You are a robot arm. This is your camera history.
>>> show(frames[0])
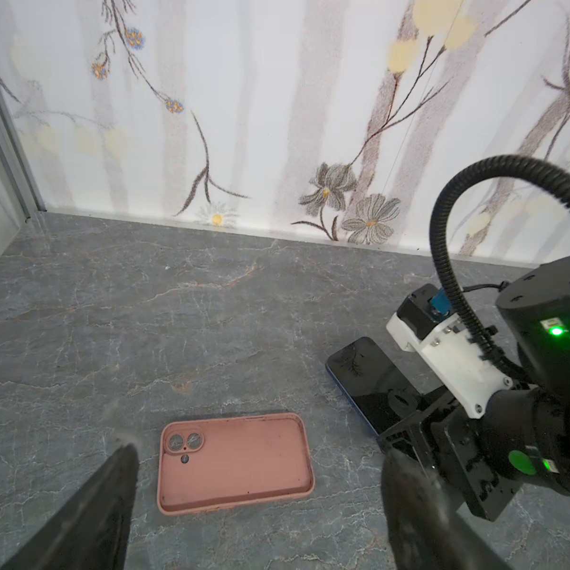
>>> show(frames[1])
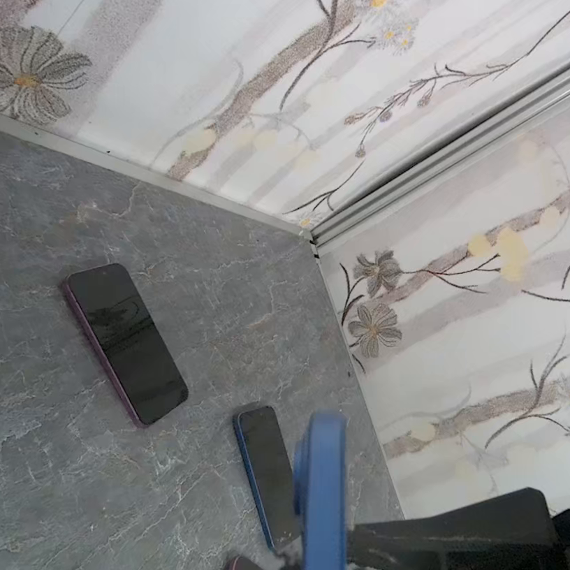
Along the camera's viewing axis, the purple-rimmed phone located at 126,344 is 437 millimeters out.
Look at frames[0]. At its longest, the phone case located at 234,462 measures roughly 153 millimeters.
